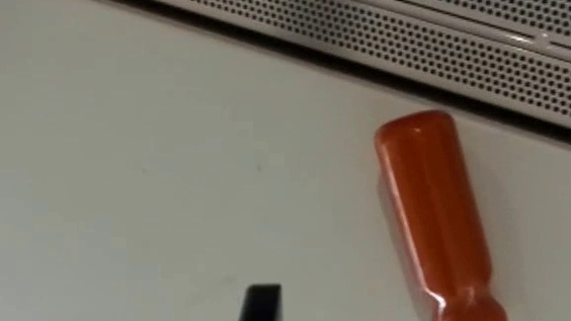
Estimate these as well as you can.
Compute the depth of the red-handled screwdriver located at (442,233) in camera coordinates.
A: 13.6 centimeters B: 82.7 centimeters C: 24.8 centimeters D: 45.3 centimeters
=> C
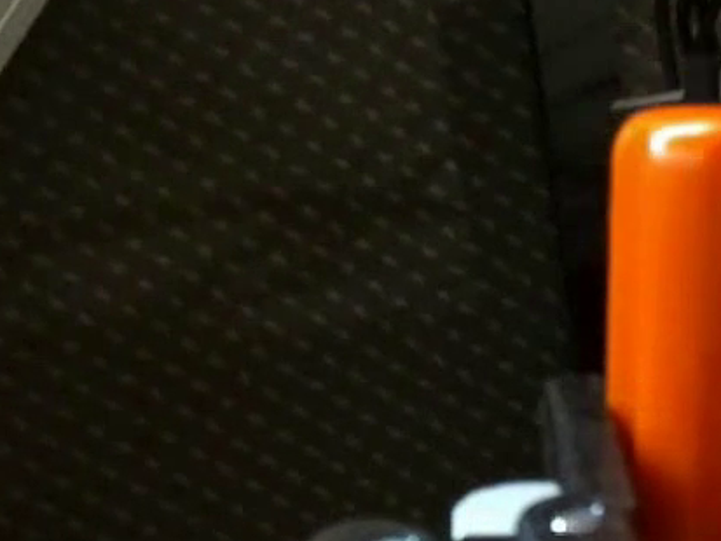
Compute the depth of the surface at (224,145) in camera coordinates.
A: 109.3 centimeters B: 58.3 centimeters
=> A
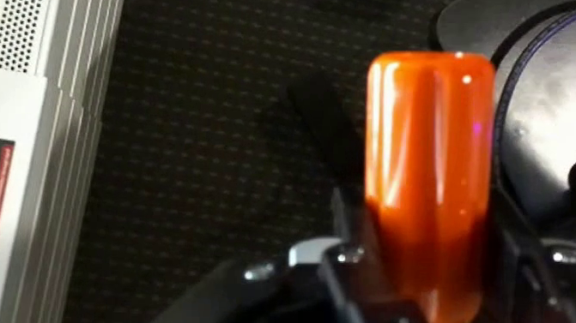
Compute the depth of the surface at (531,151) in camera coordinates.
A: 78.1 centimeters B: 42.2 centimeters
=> B
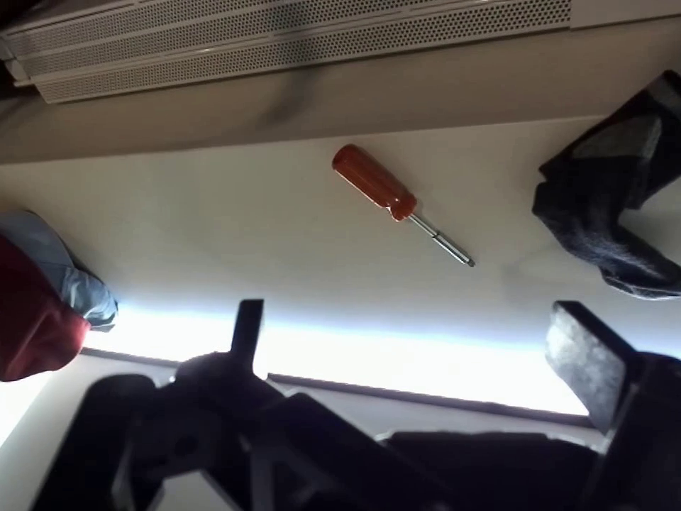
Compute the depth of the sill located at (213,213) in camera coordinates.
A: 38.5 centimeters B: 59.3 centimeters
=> B
